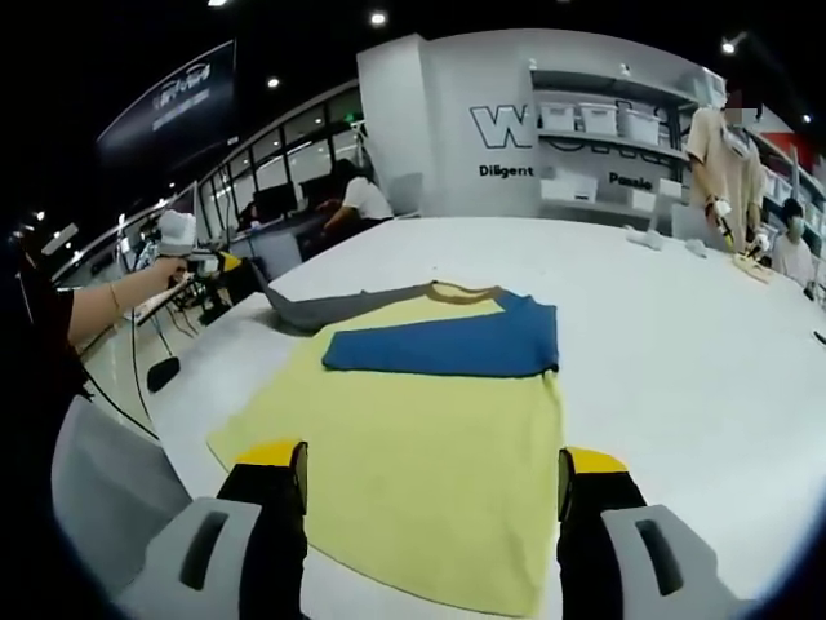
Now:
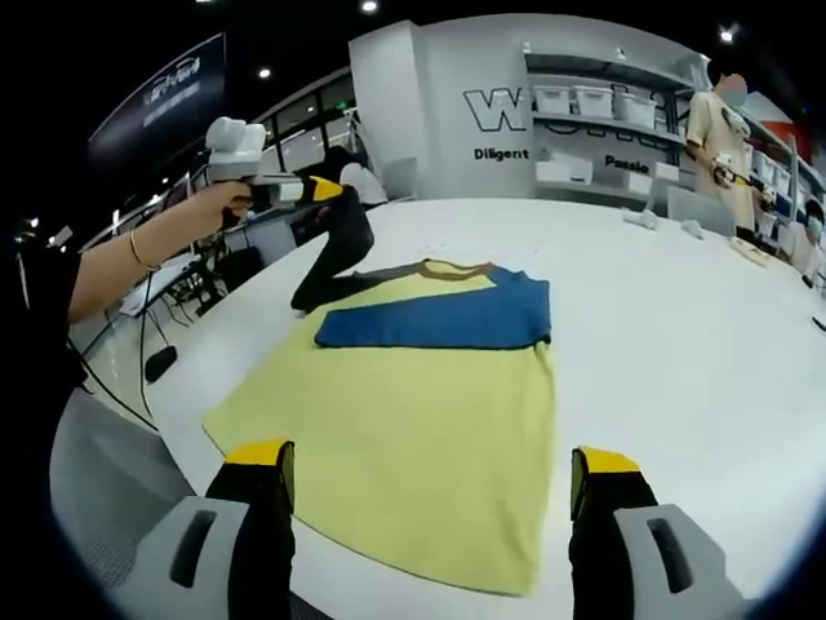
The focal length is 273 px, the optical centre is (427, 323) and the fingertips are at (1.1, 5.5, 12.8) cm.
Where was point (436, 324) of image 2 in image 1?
[445, 349]
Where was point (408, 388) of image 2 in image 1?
[417, 414]
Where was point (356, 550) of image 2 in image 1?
[363, 573]
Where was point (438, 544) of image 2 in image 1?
[444, 567]
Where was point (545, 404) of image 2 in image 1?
[553, 433]
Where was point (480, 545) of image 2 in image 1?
[486, 569]
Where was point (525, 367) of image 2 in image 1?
[534, 395]
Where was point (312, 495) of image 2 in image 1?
[320, 519]
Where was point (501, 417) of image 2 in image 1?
[509, 446]
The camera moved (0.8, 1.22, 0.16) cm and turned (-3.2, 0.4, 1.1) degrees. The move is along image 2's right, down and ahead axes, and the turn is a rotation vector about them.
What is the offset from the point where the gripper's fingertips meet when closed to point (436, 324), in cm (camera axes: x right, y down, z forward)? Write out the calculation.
Match in image 1: (445, 349)
Lens distortion: small
Without the rotation = (445, 349) rotated by (3.2, -0.4, -1.1) degrees = (443, 333)
Disparity in y = 333 − 324 = 9 px, too small to triangulate
Depth ≈ 33.7 cm
Right of the camera = (x − centre x) × depth ÷ focal length = (436 − 427) × 33.7 ÷ 273 = 1.1 cm
Down from the camera = (y − centre y) × depth ÷ focal length = (324 − 323) × 33.7 ÷ 273 = 0.1 cm
Offset = (right, down, depth) − fingertips = (1.1, 0.1, 33.7) − (1.1, 5.5, 12.8) = (0.0, -5.4, 20.9) cm
Would the fingertips close on that exact spot? no
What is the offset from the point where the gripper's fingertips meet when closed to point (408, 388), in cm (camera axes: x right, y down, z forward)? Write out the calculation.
Match in image 1: (417, 414)
Lens distortion: too large to triangulate
Depth ≈ 26.3 cm
Right of the camera = (x − centre x) × depth ÷ focal length = (408 − 427) × 26.3 ÷ 273 = -1.8 cm
Down from the camera = (y − centre y) × depth ÷ focal length = (388 − 323) × 26.3 ÷ 273 = 6.3 cm
Offset = (right, down, depth) − fingertips = (-1.8, 6.3, 26.3) − (1.1, 5.5, 12.8) = (-2.9, 0.8, 13.5) cm
Would the fingertips close on that exact spot? no
